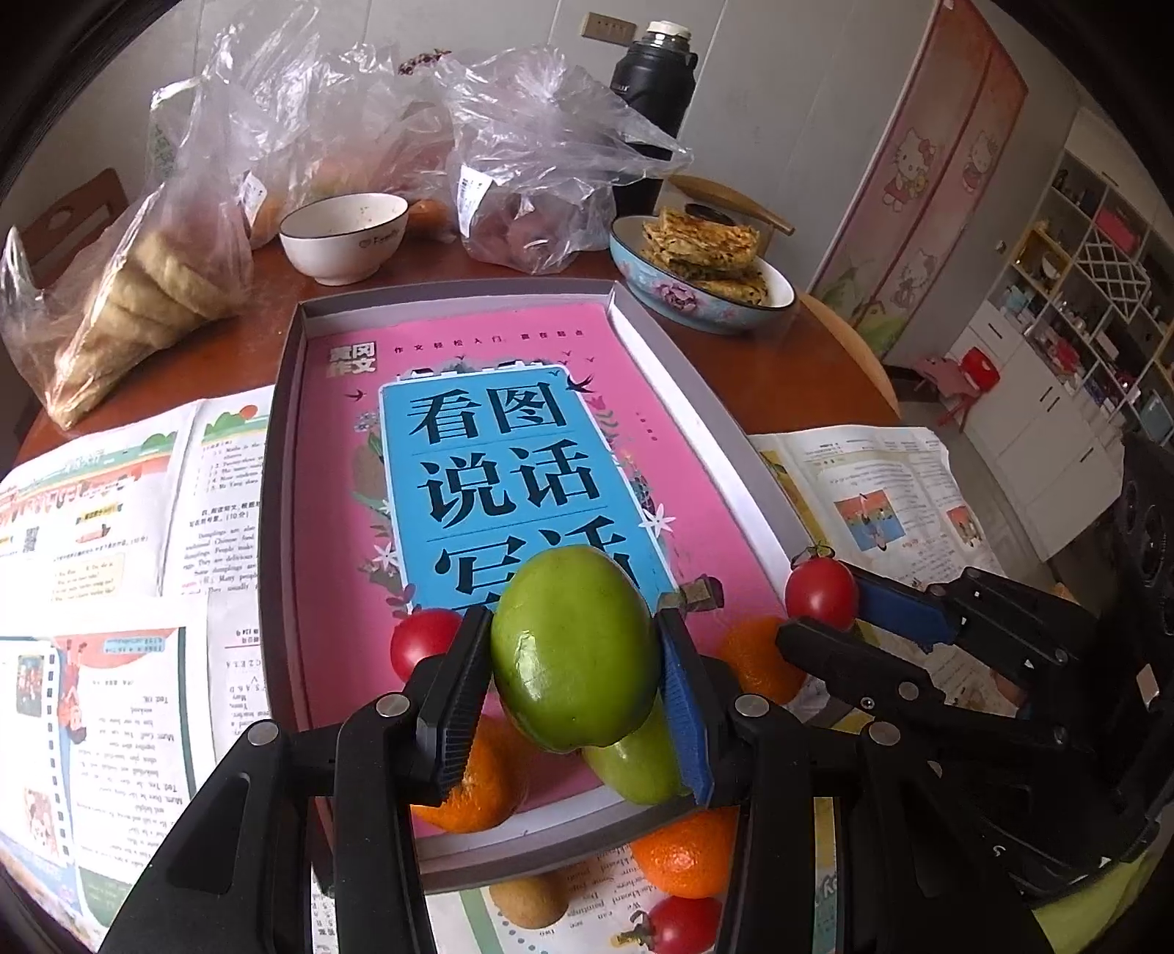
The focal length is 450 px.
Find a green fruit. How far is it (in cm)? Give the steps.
Position in the image: (572, 641)
Opposite edges: (492, 659), (655, 636)
Size in pixels = sqrt((655 - 492)^2 + (659 - 636)^2) = 165 px
Physical size: about 3.9 cm
Depth = focal length * physical size / size in pixels = 450 * 3.9 / 165 = 10.6 cm
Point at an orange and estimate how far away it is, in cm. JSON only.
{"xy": [682, 859], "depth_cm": 11.0}
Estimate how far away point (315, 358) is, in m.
0.24
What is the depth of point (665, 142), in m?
0.32
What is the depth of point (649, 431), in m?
0.26
